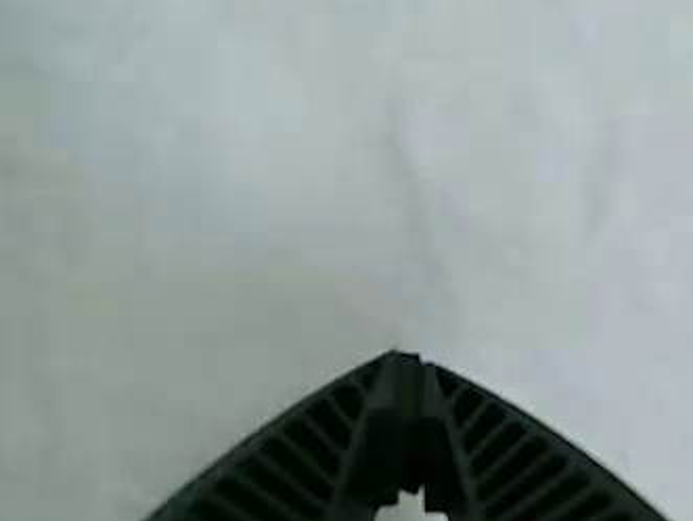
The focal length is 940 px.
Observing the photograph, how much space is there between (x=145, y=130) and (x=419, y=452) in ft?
0.21

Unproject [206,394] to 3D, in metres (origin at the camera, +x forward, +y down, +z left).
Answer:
(0.143, 0.020, 0.020)

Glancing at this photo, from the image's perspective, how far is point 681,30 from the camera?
0.13m

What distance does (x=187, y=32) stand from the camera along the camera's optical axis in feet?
0.47

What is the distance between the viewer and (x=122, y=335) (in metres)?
0.15

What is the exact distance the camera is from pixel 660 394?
0.13 m

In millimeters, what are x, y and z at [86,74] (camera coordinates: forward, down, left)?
(145, -27, 38)

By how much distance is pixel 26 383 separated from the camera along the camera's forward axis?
5.87 inches

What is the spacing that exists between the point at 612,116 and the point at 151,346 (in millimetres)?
75

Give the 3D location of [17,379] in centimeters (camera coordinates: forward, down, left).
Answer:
(14.9, 1.8, 4.8)

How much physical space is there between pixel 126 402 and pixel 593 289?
0.232ft

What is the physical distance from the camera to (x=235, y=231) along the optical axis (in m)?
0.14

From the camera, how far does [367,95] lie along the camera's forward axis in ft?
0.45

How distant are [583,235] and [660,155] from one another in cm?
1.6

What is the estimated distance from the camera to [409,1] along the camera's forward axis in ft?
0.44

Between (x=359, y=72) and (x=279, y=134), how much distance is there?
1.5cm

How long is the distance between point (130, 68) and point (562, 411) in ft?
0.26

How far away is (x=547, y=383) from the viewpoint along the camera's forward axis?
13.2 cm
